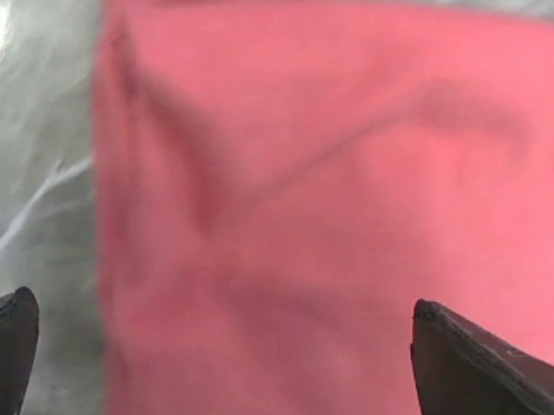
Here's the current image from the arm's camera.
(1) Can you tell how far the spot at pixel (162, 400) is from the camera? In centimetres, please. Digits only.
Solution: 19.8
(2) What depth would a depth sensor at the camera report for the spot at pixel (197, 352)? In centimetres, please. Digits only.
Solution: 20.5
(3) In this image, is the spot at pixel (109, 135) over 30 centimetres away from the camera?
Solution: No
